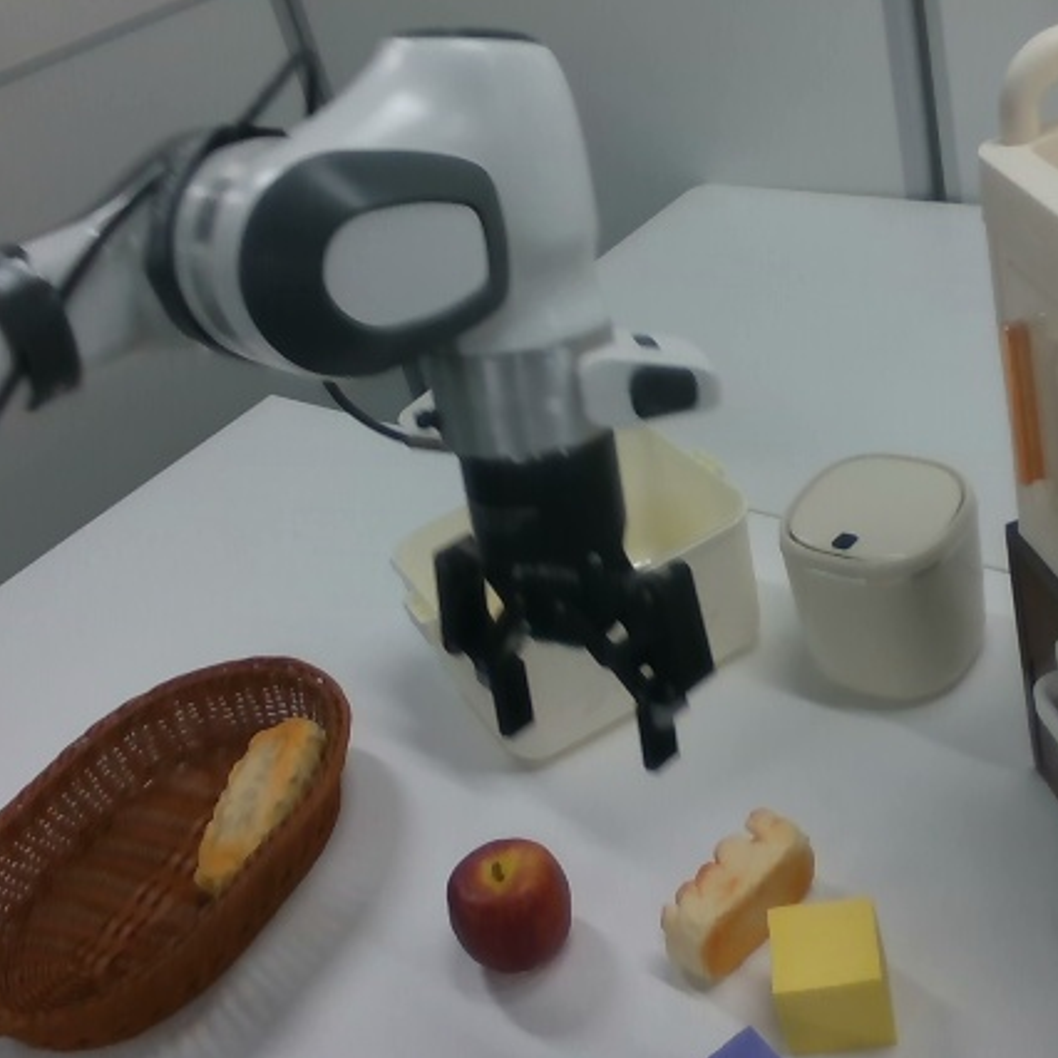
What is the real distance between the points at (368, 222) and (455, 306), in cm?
5.1
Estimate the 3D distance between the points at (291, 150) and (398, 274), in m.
0.064
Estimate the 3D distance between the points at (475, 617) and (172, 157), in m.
0.275
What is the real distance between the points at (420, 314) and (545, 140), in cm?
9.6
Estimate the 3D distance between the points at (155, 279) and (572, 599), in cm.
23.4
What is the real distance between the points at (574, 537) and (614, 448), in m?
0.047
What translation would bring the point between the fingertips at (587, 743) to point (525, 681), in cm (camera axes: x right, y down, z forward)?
-3.3, -2.8, 2.4
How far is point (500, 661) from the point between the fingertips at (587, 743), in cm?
6.1
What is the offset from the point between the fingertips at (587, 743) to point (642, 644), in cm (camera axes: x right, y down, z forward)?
2.8, -5.5, -4.3
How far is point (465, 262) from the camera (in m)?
0.601
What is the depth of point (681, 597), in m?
0.692
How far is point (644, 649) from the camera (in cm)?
72.2
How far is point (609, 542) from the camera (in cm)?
69.7
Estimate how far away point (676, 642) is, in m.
0.688
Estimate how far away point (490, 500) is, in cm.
68.2
